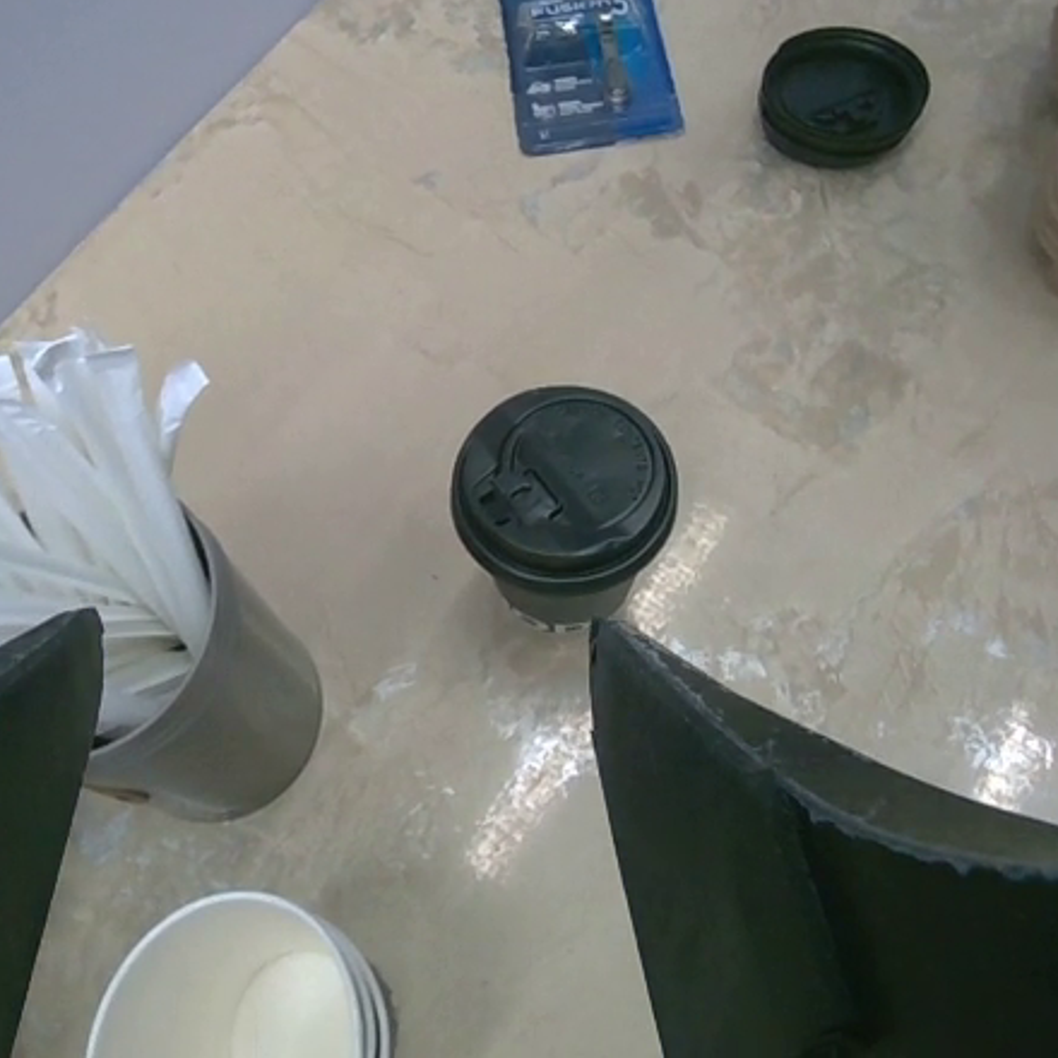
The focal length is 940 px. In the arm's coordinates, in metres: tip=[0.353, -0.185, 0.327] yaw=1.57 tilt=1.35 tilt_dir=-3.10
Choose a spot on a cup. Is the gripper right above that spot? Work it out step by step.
Cup: pixel (236, 734)
Where the gripper would land: (509, 873)
Error right in the image ≈ -0.097 m
Error up in the image ≈ 0.045 m
Image right, in the arm's axes = (cos(yaw), sin(yaw)) = (cos(1.57), sin(1.57)) = (0.001, 1.000)
Image up, in the arm's axes = (-sin(yaw), cos(yaw)) = (-1.000, 0.001)
Move = error right * image right + error up * image up = -0.097 * (0.001, 1.000) + 0.045 * (-1.000, 0.001) = (-0.045, -0.097) m
New position = tip + move = (0.353, -0.185) + (-0.045, -0.097) = (0.308, -0.282) m
Distance to move = sqrt((-0.045)^2 + (-0.097)^2) = 0.107 m
Lined up (within 0.02 m)? 0.107 >= 0.02, so no
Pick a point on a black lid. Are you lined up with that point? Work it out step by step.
Black lid: pixel (566, 470)
Where the gripper would land: (509, 873)
Error right in the image ≈ 0.041 m
Error up in the image ≈ 0.135 m
Image right, in the arm's axes = (cos(yaw), sin(yaw)) = (cos(1.57), sin(1.57)) = (0.001, 1.000)
Image up, in the arm's axes = (-sin(yaw), cos(yaw)) = (-1.000, 0.001)
Move = error right * image right + error up * image up = 0.041 * (0.001, 1.000) + 0.135 * (-1.000, 0.001) = (-0.135, 0.041) m
New position = tip + move = (0.353, -0.185) + (-0.135, 0.041) = (0.218, -0.144) m
Distance to move = sqrt((-0.135)^2 + 0.041^2) = 0.141 m
Lined up (within 0.02 m)? 0.141 >= 0.02, so no
